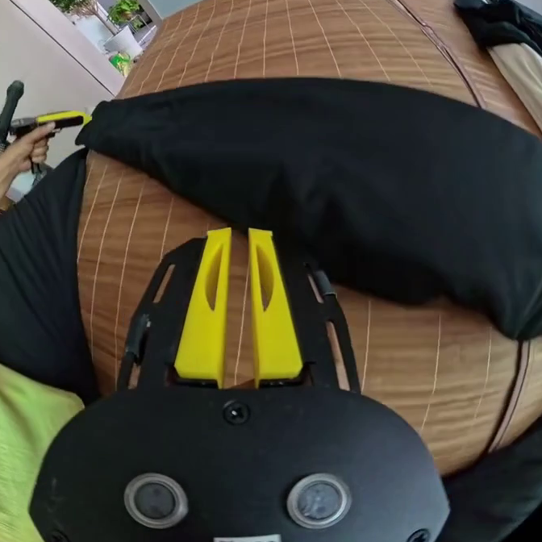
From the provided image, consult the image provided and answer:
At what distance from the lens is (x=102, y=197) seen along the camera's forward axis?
349 mm

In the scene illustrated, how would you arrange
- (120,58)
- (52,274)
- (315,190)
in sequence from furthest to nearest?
(120,58)
(52,274)
(315,190)

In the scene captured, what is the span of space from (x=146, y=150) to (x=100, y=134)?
9.28 inches

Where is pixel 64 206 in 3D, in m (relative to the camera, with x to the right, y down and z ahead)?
(-0.441, -0.128, 0.339)

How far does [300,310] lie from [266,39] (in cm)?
56.2

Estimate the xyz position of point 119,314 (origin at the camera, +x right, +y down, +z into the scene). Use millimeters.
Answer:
(-228, 72, 293)

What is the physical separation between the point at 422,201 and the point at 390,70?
0.872ft

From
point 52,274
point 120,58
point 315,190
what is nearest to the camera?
point 315,190

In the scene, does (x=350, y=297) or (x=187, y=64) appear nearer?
(x=350, y=297)

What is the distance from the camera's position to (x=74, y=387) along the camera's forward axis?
0.255 metres

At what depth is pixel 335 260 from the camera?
0.201 meters

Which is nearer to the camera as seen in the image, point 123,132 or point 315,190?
point 315,190

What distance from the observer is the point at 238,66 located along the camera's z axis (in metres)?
0.324

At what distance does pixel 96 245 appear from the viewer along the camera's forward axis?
1.078ft

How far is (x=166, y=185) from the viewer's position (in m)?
0.304

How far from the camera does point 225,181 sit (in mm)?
237

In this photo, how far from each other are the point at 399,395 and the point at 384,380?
26mm

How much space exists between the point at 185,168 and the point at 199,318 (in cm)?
24.9

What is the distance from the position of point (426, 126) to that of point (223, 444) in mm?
305

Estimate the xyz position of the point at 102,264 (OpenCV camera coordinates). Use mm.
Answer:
(-288, -3, 317)

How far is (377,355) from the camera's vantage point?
0.676 feet

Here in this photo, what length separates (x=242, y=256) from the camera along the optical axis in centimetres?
25.6

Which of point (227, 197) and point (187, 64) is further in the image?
point (187, 64)
